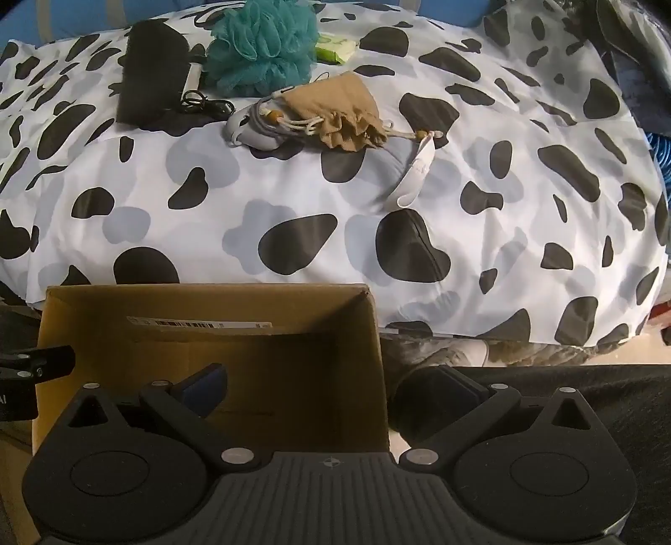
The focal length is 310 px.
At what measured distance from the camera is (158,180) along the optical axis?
0.237 m

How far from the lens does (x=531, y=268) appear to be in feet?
0.849

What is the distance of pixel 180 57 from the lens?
228 millimetres

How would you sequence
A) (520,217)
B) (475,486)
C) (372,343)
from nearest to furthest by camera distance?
(475,486) → (372,343) → (520,217)

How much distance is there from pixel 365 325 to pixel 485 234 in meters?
0.149

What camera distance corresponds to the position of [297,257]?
0.250 metres

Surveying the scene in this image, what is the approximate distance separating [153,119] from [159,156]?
2.98 inches

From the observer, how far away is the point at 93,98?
272 mm

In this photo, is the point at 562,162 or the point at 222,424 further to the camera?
the point at 562,162

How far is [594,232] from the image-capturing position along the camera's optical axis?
0.854 feet

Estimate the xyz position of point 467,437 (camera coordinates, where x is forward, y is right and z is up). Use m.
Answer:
(0.062, 0.032, -0.033)

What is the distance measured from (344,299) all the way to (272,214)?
9.3 cm

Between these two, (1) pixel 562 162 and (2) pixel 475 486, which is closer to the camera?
(2) pixel 475 486

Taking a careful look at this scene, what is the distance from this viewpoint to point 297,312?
22.5 centimetres

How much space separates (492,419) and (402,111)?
305mm

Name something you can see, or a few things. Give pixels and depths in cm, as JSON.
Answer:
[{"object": "teal loofah", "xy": [262, 50], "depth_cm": 22.3}, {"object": "bedspread", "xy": [336, 218], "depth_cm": 25.2}, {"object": "cardboard box", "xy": [210, 336], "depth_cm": 26.1}]

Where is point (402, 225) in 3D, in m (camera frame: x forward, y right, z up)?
(0.252, 0.059, 0.055)

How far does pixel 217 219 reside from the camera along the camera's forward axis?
23.9cm
